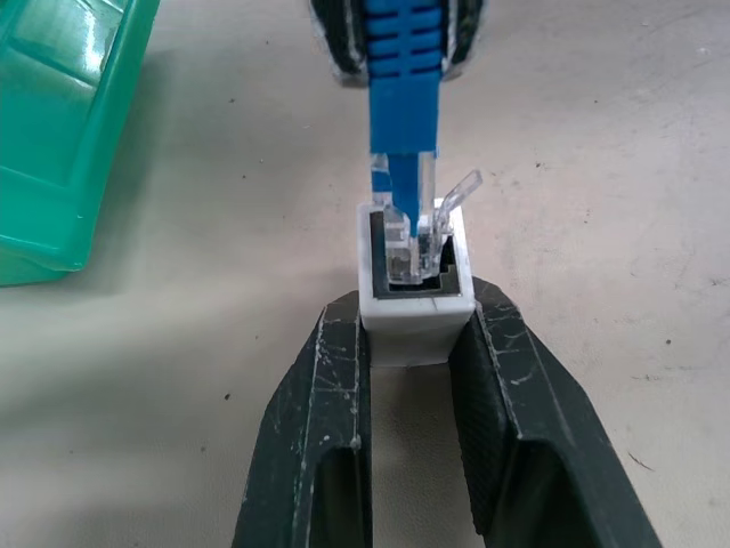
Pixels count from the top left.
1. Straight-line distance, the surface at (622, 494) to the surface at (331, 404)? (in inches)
About 1.5 inches.
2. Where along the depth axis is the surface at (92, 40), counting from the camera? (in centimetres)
The surface at (92, 40) sits about 11.3 centimetres away.
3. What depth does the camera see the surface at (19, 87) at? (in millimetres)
97 millimetres.
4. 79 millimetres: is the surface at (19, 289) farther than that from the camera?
yes
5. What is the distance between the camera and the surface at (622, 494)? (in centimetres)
5.4 centimetres from the camera.
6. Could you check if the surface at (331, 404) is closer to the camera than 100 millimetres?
yes
